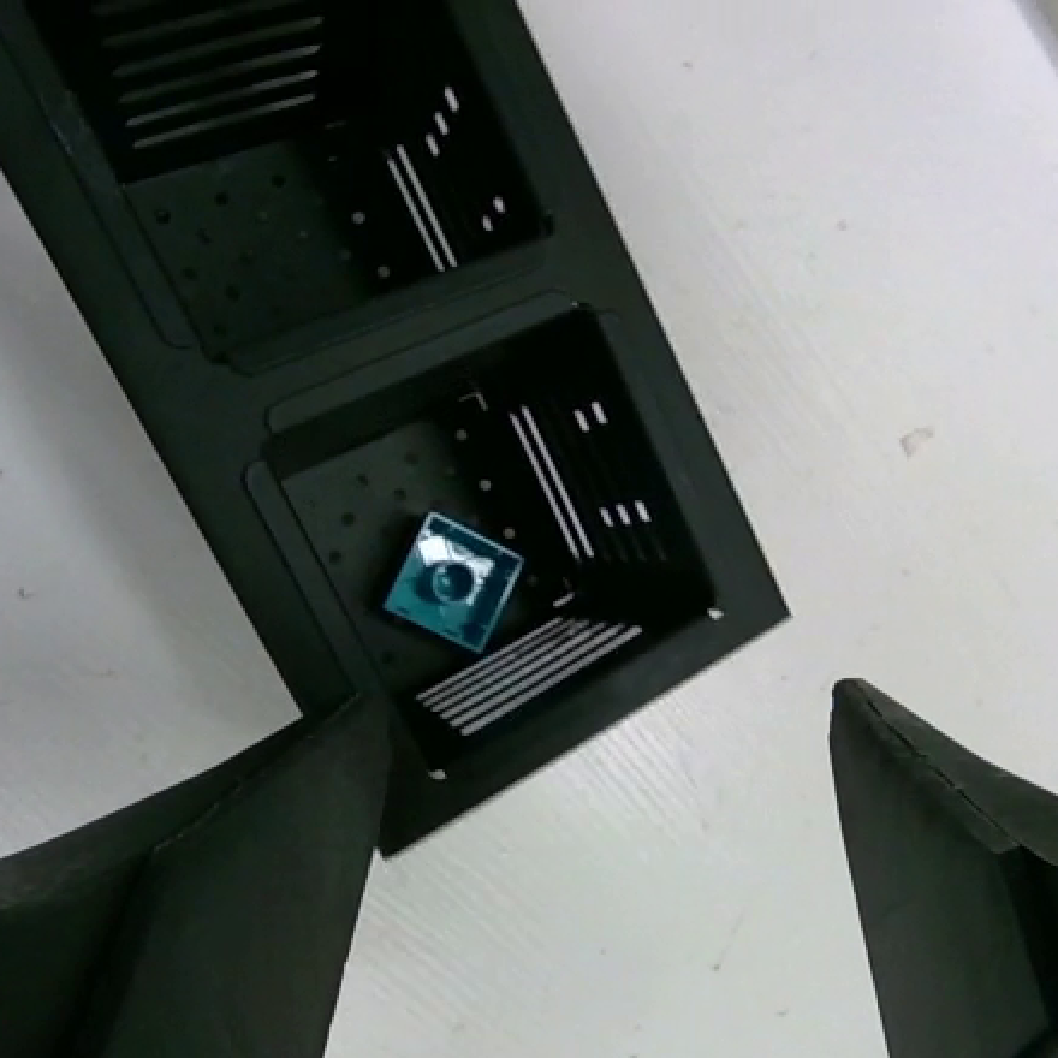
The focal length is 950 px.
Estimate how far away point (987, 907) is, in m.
0.082
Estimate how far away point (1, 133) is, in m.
0.166
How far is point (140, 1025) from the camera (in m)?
0.077
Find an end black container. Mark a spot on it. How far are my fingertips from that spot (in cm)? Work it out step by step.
Where the fingertips would meet: pixel (608, 707), depth ≈ 14.9 cm
End black container: pixel (325, 227), depth ≈ 29.1 cm
Ahead = object depth − fingertip depth = 29.1 − 14.9 = 14.2 cm
Right of the fingertips ≈ -9.2 cm
Down from the fingertips ≈ -12.9 cm
Straight-line distance = √(ahead² + right² + down²) = √(14.2² + (-9.2)² + (-12.9)²) = 21.3 cm
